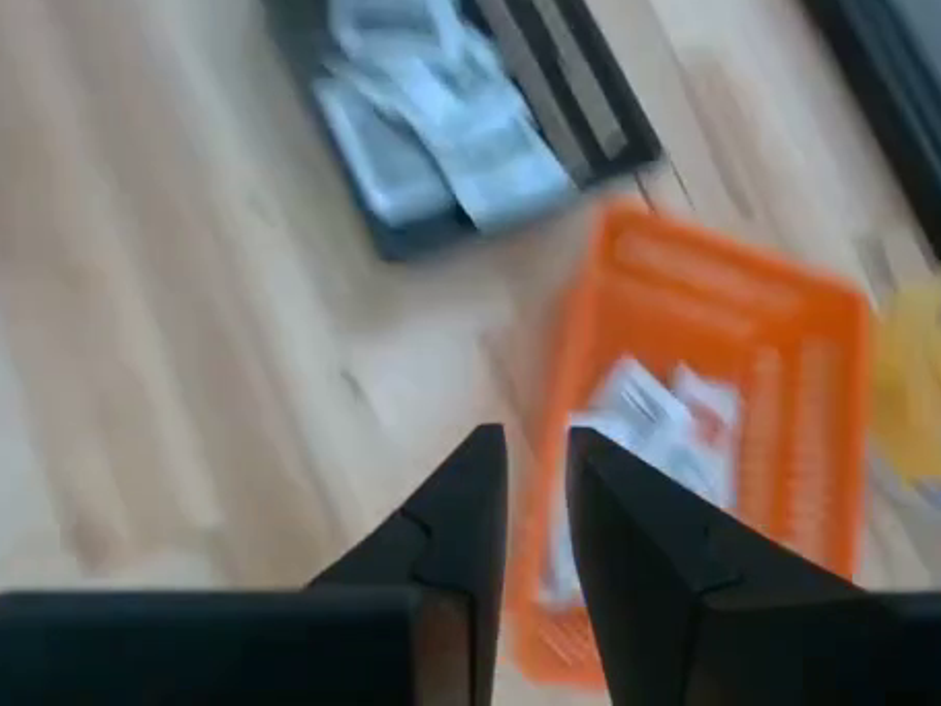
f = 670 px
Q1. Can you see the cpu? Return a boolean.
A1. false

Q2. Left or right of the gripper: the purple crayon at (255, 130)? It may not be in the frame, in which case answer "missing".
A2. missing

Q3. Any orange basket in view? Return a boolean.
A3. true

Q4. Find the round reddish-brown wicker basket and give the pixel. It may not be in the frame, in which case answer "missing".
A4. missing

